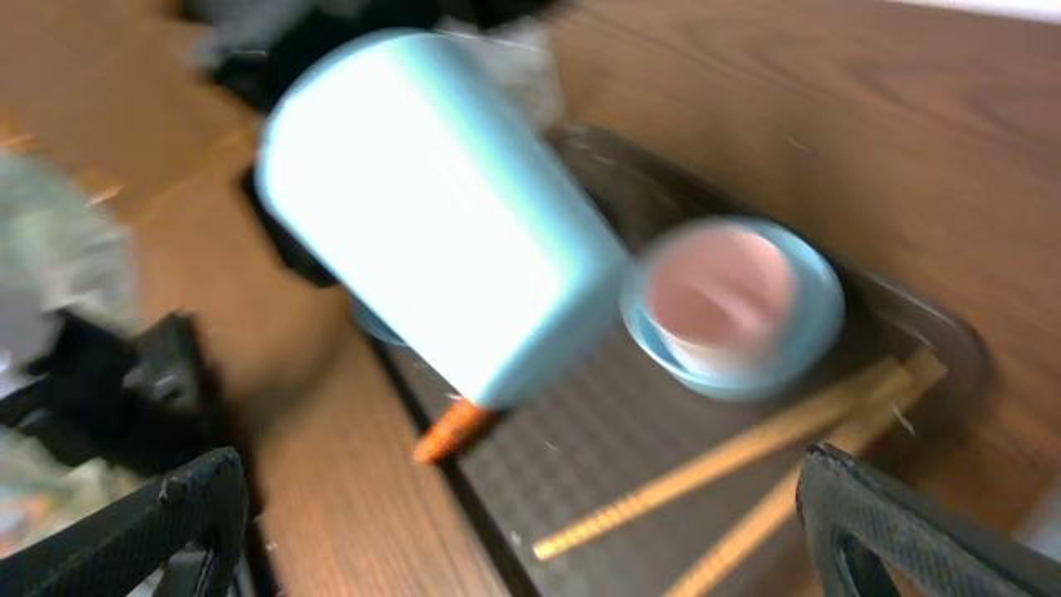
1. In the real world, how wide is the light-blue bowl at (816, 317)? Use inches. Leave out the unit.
4.1
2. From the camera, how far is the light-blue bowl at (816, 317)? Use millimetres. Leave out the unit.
305
